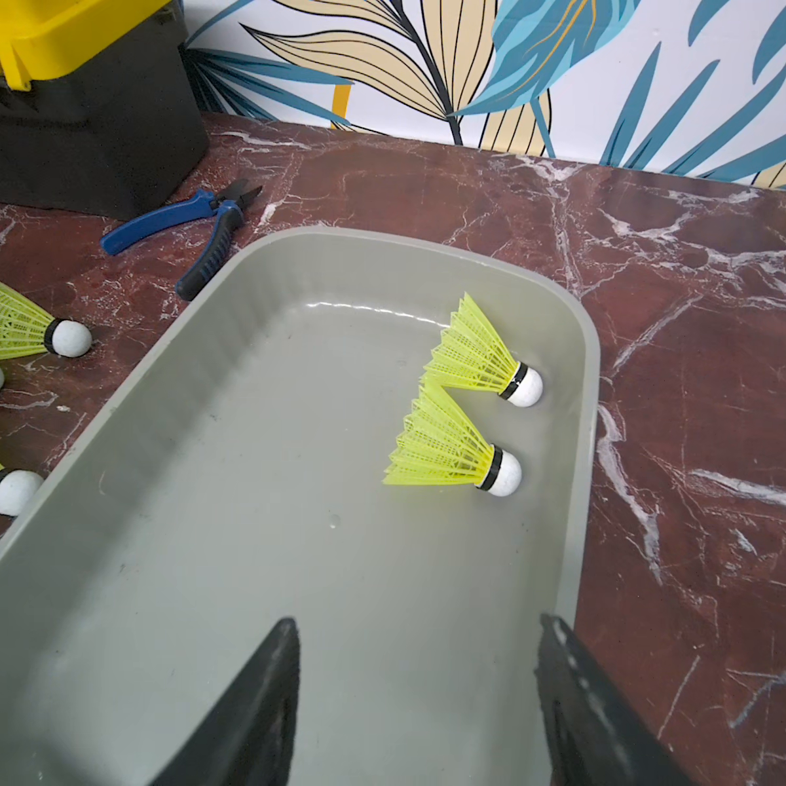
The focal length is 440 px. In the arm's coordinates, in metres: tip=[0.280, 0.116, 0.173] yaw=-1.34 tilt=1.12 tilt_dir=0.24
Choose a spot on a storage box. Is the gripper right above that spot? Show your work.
Storage box: pixel (275, 509)
Spot straight below the gripper: (423, 703)
Gap right in the picture ≈ -0.092 m
Gap up in the picture ≈ 0.094 m
Picture right, in the arm's axes = (cos(yaw), sin(yaw)) = (cos(-1.34), sin(-1.34)) = (0.229, -0.973)
Picture up, in the arm's axes = (-sin(yaw), cos(yaw)) = (0.973, 0.229)
Move = gap right × picture right + gap up × picture up = -0.092 × (0.229, -0.973) + 0.094 × (0.973, 0.229) = (0.070, 0.111) m
Goal = tip + move = (0.280, 0.116) + (0.070, 0.111) = (0.350, 0.227) m
Length of the move = √(0.070² + 0.111²) = 0.131 m
Lined up (within 0.02 m)? 0.131 ≥ 0.02, so no
